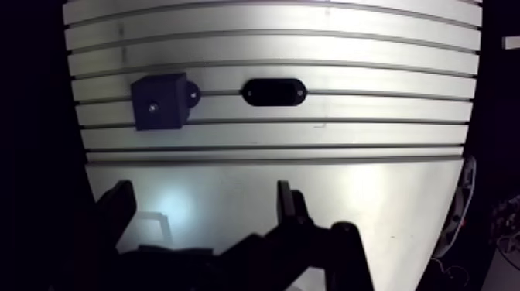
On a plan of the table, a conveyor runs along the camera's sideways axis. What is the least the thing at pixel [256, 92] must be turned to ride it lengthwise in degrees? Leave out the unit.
1
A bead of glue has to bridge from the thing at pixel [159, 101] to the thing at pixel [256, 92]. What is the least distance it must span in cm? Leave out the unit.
6.8
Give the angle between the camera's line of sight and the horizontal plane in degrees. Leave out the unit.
69
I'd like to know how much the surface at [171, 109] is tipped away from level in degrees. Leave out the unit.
1
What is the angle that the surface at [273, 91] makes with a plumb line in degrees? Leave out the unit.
81
